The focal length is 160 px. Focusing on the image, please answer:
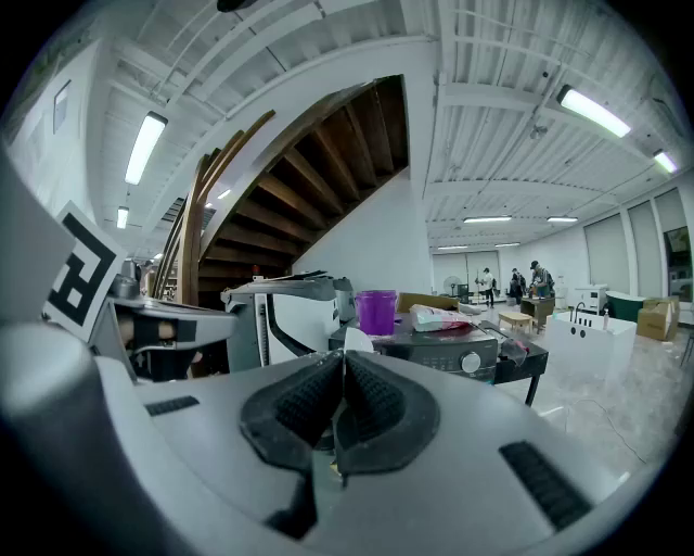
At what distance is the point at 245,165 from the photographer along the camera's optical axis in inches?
40.17

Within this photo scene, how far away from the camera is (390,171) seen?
1.801 metres

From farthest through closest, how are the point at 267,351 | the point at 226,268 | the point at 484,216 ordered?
the point at 484,216
the point at 226,268
the point at 267,351

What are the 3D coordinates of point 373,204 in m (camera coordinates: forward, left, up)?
(1.961, -0.344, 0.827)

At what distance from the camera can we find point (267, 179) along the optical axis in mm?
1075

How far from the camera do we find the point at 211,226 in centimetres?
109.2

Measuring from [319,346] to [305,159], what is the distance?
4.620ft

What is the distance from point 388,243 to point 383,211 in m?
0.415

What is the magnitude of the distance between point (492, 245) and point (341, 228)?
4470mm

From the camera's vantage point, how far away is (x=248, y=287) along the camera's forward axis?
2.768 feet

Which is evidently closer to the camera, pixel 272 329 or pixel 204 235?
pixel 272 329

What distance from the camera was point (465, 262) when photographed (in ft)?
14.194

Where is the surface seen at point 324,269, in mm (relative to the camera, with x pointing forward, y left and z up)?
(2138, 283, 9)

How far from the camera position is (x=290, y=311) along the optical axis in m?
0.783

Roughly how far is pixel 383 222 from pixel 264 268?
1.671 m

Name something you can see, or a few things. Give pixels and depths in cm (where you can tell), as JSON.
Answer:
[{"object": "scoop", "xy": [352, 339]}, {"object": "hall", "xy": [564, 419]}, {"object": "purple bucket", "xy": [376, 312], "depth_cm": 59.1}, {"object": "dark washing machine", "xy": [447, 350], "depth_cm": 43.0}, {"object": "detergent bag", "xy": [439, 318], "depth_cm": 56.7}, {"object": "wooden staircase", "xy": [315, 163], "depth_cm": 127.0}]

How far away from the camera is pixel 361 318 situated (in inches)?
24.99

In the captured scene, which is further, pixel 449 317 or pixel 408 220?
pixel 408 220
